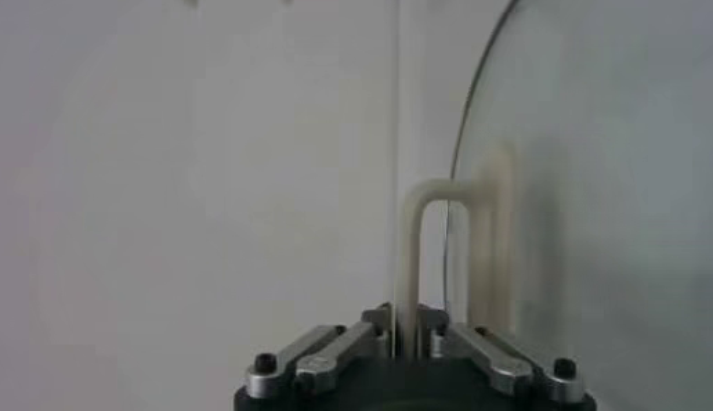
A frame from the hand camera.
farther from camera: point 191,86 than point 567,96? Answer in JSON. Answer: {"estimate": true}
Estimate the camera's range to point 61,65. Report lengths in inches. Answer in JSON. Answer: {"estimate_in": 21.8}
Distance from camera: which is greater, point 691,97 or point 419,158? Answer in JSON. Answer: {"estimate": "point 419,158"}
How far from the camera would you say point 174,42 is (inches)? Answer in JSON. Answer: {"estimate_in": 22.2}
